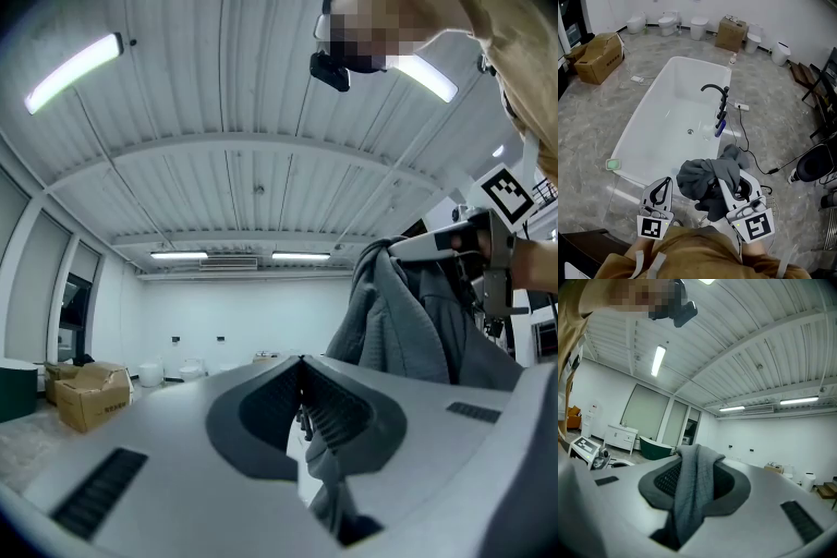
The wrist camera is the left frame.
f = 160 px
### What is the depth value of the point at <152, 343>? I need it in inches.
About 135.9 inches

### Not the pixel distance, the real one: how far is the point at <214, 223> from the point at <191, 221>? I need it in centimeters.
About 38.2 centimeters

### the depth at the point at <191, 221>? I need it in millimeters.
About 2521 millimeters

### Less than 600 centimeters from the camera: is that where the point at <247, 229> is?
Yes

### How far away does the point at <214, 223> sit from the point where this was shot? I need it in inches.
About 103.9 inches

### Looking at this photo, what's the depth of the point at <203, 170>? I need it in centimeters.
About 167.8 centimeters

